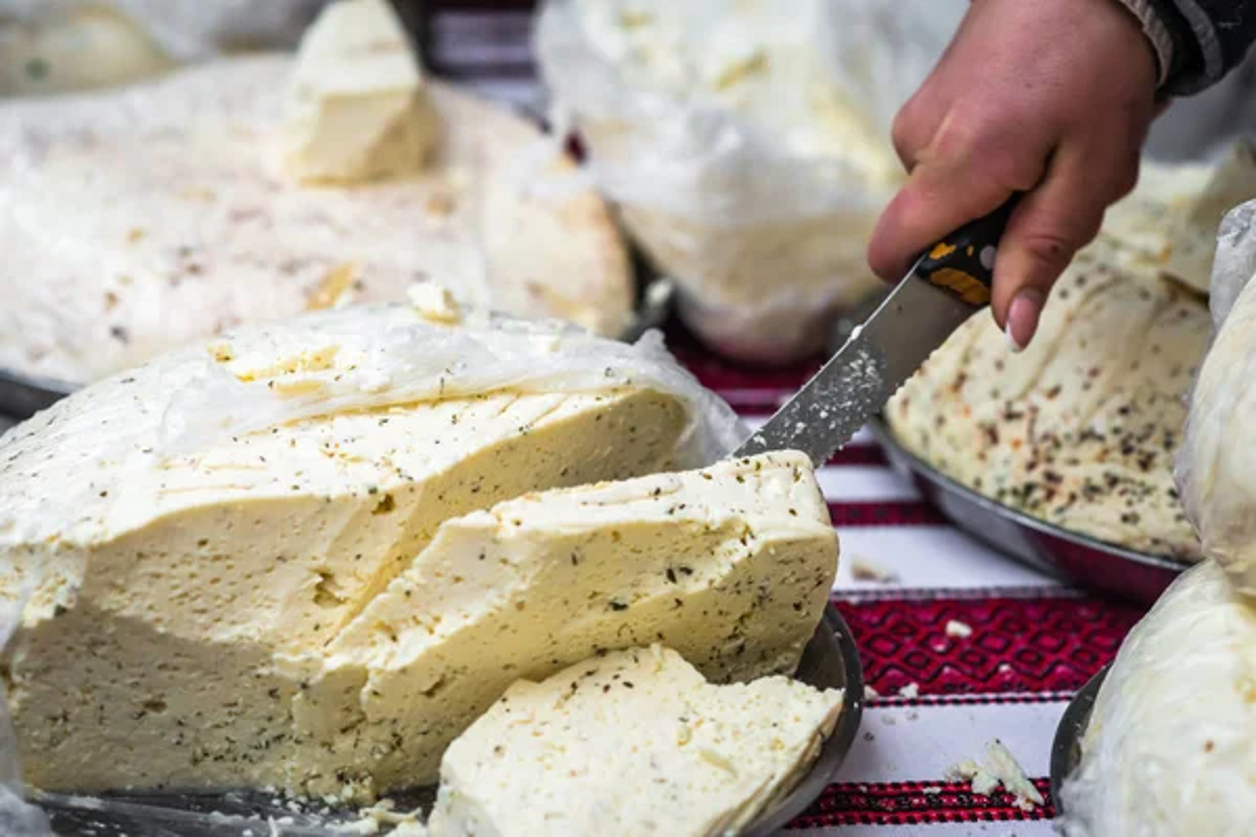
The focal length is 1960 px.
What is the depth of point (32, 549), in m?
0.67
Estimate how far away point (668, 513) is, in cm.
68.8
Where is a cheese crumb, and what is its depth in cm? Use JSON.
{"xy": [997, 775], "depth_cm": 73.9}
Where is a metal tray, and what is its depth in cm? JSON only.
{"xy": [1037, 534], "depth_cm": 83.5}
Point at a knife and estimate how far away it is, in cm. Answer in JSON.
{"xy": [888, 344], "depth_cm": 78.6}
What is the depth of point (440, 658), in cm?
68.5
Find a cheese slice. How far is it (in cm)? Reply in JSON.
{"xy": [576, 601], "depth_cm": 68.8}
